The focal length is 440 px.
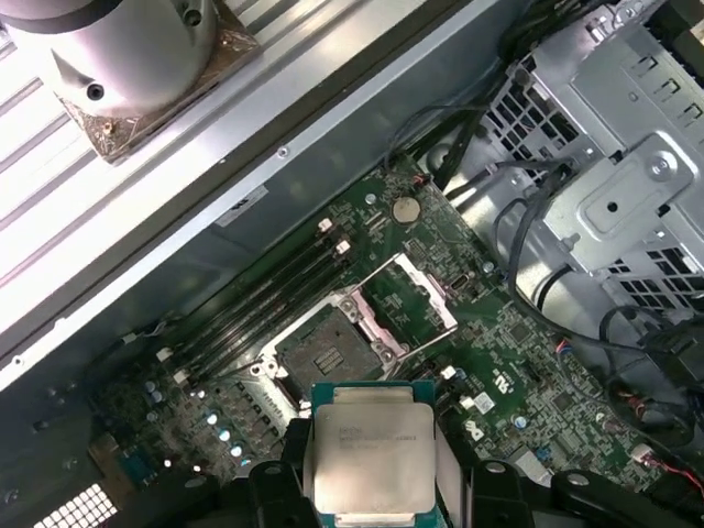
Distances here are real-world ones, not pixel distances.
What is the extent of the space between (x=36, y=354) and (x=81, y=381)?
0.12m

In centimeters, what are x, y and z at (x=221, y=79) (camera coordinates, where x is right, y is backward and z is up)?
(-10.5, -35.8, 15.6)

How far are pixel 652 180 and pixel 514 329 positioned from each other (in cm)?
13.1

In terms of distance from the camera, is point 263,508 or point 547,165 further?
point 547,165

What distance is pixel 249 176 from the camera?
180 millimetres

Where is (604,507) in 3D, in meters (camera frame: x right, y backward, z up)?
(0.057, -0.096, -0.053)

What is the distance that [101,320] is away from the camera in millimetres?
226

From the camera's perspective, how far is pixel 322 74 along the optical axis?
1.168 feet

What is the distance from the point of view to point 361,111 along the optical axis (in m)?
0.19

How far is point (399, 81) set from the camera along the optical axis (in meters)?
0.20

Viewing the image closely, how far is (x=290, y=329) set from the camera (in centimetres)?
32.2

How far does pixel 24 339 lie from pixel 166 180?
0.676 ft

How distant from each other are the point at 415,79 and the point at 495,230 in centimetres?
14.8

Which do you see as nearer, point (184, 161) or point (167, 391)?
point (167, 391)

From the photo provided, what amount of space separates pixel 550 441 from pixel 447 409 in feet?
0.27

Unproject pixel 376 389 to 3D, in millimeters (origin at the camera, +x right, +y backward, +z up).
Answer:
(10, -160, -44)

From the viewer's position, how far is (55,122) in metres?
0.36

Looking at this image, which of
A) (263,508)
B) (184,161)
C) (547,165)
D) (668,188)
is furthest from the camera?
(184,161)

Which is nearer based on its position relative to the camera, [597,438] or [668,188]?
[668,188]

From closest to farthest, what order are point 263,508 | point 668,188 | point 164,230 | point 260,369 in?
point 263,508
point 164,230
point 668,188
point 260,369

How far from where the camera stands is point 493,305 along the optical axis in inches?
12.68

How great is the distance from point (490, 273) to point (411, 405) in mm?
191

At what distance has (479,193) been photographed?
344 mm
